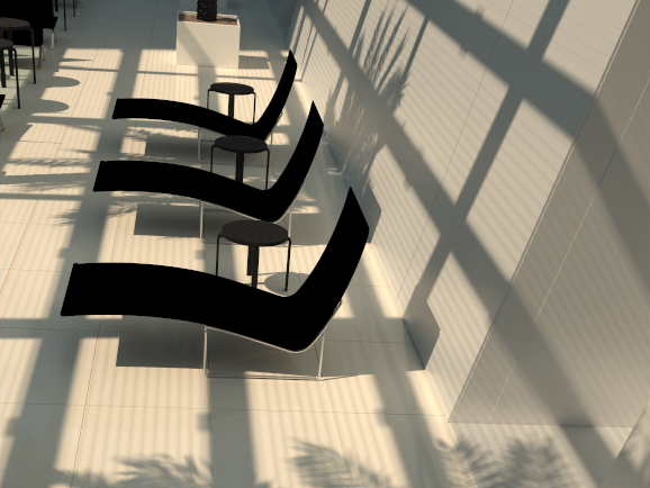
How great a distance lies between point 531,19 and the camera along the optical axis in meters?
7.32

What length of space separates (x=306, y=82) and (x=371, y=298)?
8043 millimetres

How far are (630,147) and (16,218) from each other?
19.2 ft

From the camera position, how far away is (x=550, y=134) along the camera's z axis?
253 inches

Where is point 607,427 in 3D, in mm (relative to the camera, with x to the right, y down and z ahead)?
(1992, 1273, 6813)

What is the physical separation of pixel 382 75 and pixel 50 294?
4.78m

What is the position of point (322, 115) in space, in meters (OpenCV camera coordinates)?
(-0.04, -1.69, 14.09)

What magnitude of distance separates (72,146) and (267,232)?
4.46 meters

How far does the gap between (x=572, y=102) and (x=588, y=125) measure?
247 millimetres

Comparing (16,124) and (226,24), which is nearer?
(16,124)

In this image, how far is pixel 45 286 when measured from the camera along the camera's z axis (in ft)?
26.7

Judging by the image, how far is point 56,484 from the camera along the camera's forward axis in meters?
5.53

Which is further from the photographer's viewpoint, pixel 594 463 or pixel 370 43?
pixel 370 43

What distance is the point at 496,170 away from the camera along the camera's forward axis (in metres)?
7.13

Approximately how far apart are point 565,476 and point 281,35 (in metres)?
15.3

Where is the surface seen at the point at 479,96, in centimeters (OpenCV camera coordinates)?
(118, -109, 793)

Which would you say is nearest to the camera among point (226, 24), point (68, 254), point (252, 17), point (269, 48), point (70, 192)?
point (68, 254)

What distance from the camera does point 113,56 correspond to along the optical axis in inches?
664

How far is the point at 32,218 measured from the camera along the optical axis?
31.4ft

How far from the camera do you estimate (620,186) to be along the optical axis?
6.20 m

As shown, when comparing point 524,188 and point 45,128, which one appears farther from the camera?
point 45,128

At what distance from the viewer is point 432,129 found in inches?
350

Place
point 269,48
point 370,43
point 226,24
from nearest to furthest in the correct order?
point 370,43, point 226,24, point 269,48
